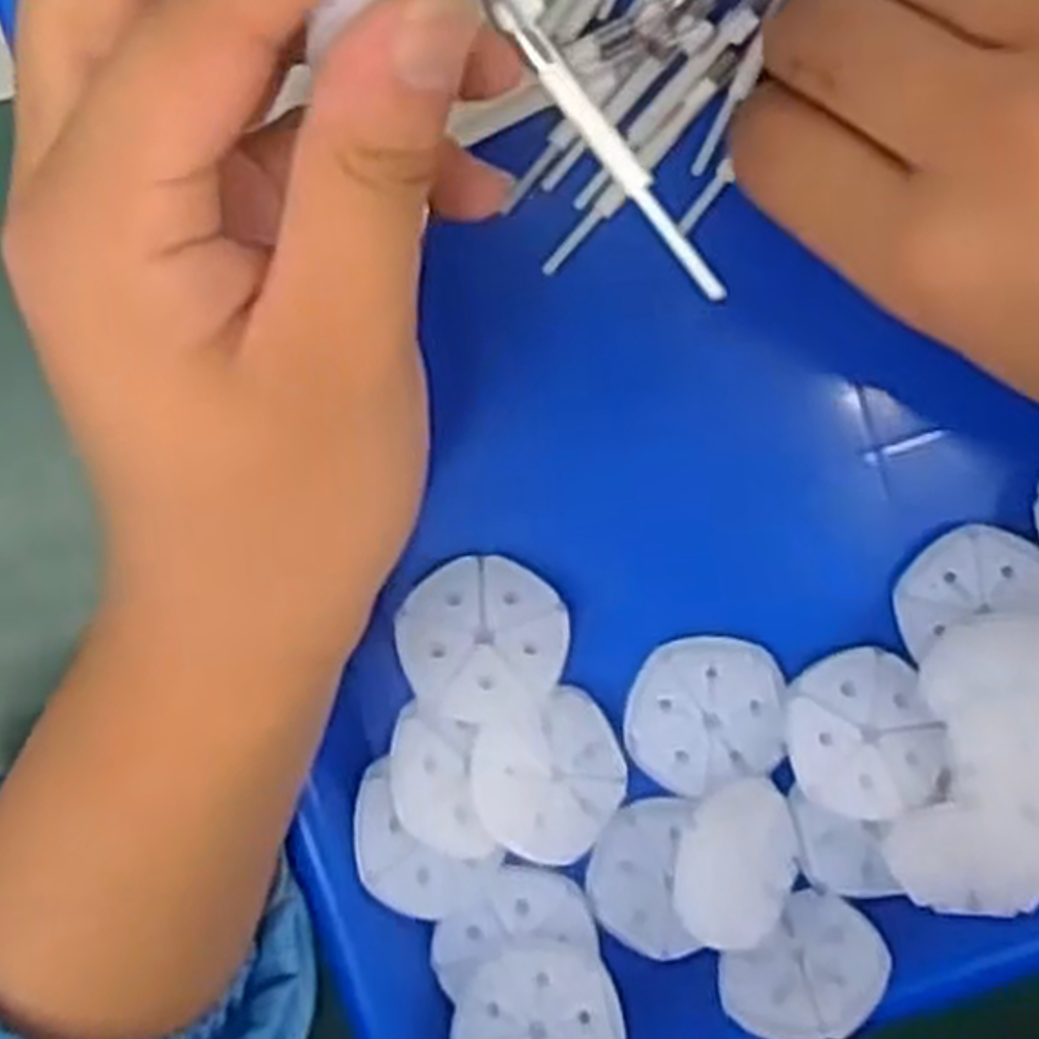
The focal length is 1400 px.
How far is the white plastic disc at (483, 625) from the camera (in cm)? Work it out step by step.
Endpoints: (395, 639), (570, 639)
True span: about 4.0 cm
Apparent span = 570 - 395 = 175 px
Distance = focal length * true span / apparent span = 1400 * 4.0 / 175 = 32.0 cm
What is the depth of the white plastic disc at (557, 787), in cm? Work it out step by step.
Endpoints: (492, 721), (566, 866)
True span: about 3.7 cm
Apparent span = sqrt((566 - 492)^2 + (866 - 721)^2) = 163 px
Distance = focal length * true span / apparent span = 1400 * 3.7 / 163 = 31.8 cm
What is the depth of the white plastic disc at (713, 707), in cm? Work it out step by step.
Endpoints: (623, 716), (783, 716)
True span: about 3.8 cm
Apparent span = 783 - 623 = 160 px
Distance = focal length * true span / apparent span = 1400 * 3.8 / 160 = 33.2 cm
